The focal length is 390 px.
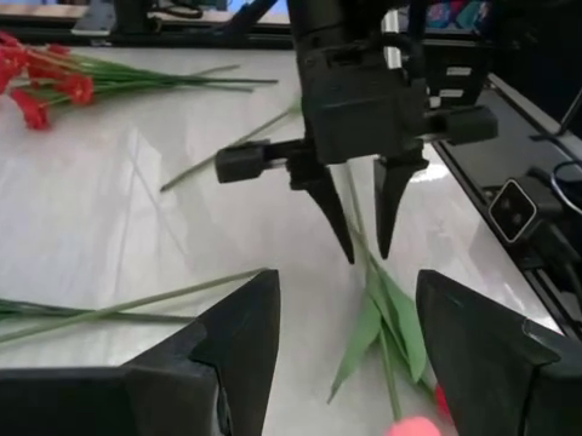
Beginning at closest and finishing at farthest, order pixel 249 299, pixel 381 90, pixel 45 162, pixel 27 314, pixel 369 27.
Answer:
pixel 249 299, pixel 381 90, pixel 369 27, pixel 27 314, pixel 45 162

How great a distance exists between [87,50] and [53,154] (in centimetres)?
25.9

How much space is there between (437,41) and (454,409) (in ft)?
2.31

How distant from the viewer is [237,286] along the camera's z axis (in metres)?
0.29

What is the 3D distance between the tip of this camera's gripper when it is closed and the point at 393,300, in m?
0.18

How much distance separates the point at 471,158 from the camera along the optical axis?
434 millimetres

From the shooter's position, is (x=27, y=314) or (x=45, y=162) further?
(x=45, y=162)

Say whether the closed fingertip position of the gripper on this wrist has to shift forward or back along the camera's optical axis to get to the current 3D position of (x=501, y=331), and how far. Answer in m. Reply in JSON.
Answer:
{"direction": "back", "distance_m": 0.042}

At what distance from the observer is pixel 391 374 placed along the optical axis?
9.65 inches

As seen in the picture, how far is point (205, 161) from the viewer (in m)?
0.40

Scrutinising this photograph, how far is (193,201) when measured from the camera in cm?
35.7

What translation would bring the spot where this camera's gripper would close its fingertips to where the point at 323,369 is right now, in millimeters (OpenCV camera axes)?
(4, 77, 140)

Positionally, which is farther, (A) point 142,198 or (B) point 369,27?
(A) point 142,198

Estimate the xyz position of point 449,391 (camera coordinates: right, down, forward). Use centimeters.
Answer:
(3.5, 3.9, 8.4)

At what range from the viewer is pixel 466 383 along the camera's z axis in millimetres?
77

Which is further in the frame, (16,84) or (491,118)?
(16,84)

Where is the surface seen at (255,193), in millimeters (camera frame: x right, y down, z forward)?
(-33, -23, 370)

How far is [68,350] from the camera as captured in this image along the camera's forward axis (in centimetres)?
25.1

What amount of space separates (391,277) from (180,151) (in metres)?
0.25

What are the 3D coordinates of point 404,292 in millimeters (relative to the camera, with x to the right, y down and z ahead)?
(85, 56, 289)

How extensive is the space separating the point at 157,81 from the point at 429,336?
490mm

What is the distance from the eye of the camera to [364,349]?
240 mm

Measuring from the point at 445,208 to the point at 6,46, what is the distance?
0.47m

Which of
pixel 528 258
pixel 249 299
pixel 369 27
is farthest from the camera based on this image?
pixel 528 258

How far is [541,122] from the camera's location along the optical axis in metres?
2.17

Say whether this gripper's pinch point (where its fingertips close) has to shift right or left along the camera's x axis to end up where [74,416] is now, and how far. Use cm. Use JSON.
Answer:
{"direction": "left", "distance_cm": 3.7}
